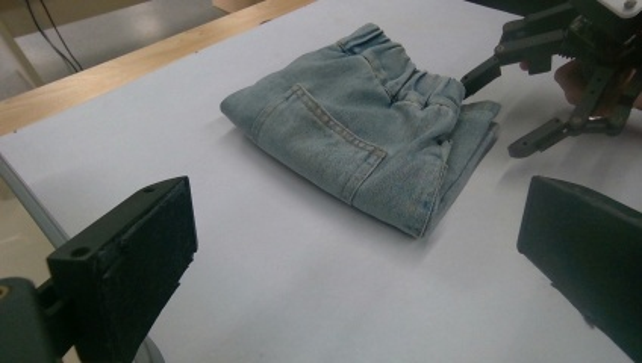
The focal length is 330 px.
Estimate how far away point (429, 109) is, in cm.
25.7
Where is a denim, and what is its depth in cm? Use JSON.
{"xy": [362, 120], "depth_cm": 25.6}
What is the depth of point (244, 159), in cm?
28.6
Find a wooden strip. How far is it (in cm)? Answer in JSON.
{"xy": [46, 102], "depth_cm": 36.6}
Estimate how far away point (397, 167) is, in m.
0.23
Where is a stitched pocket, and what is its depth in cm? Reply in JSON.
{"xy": [297, 132], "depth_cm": 24.9}
